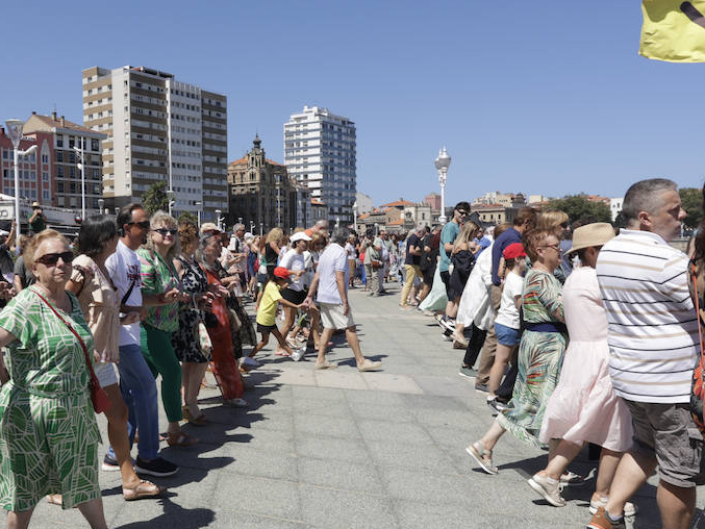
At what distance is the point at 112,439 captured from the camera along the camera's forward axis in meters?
4.21

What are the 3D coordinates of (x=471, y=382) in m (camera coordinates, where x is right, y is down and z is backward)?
(1.33, 1.38, -8.63)

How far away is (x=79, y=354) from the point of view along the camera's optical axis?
3322 mm

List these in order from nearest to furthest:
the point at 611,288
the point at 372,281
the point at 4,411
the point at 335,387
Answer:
the point at 4,411 < the point at 611,288 < the point at 335,387 < the point at 372,281

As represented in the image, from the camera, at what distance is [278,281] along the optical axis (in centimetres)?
958

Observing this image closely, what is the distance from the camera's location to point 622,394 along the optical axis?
3725mm

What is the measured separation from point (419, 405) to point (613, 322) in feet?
12.3

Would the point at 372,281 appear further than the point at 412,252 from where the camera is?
Yes

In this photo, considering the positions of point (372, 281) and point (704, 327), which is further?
point (372, 281)

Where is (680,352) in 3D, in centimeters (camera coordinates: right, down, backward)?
(150, 42, -361)

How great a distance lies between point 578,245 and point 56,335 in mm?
3112

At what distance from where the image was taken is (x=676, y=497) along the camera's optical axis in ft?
11.5

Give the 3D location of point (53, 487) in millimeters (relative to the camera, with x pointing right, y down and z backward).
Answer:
(-1403, 1052, -3240)

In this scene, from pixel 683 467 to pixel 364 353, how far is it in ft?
23.7

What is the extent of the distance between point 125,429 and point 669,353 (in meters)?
2.94

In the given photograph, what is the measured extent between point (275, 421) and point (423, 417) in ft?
4.50

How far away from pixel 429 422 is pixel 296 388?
1.89 m

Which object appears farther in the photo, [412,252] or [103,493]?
[412,252]

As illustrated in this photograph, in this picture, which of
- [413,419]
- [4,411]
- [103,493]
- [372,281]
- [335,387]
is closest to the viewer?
[4,411]

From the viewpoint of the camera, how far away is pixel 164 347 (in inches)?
217

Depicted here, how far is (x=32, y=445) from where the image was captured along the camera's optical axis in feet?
10.4

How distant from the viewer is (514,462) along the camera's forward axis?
5486mm

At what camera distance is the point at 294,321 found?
1085 centimetres
